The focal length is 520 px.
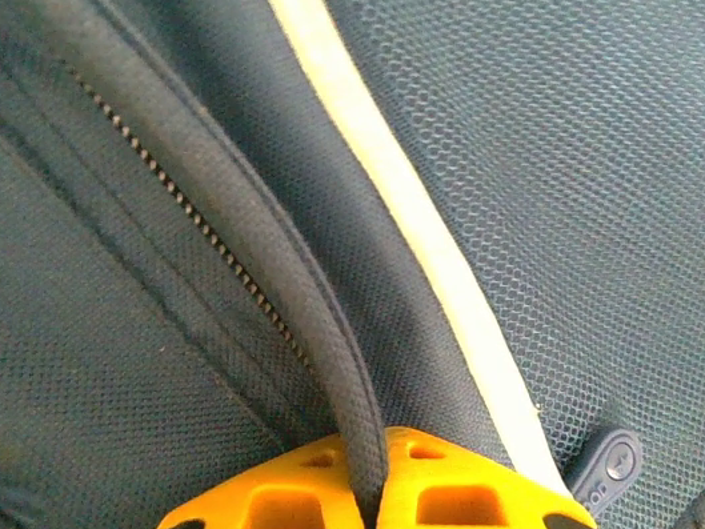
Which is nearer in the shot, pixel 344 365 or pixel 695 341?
pixel 344 365

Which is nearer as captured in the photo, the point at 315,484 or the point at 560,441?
the point at 315,484

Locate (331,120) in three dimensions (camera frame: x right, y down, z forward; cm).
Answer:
(-0.3, -2.3, 8.4)

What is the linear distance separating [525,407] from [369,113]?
0.063 meters

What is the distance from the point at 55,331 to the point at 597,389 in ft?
0.335

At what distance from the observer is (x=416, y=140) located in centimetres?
8.7

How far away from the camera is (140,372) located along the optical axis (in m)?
0.088

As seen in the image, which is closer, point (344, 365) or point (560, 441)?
point (344, 365)

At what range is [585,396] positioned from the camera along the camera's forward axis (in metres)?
0.105

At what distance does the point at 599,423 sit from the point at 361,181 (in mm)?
72

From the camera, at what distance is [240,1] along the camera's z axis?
0.077 m

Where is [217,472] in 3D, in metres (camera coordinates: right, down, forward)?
(-0.024, 0.037, 0.093)

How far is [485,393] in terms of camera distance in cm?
9.7

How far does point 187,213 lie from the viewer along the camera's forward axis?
0.272 feet

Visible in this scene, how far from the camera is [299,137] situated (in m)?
0.084

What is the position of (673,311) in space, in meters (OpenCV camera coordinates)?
(0.069, 0.010, 0.109)

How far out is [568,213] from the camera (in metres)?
0.098

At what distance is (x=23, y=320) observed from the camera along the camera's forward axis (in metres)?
0.082
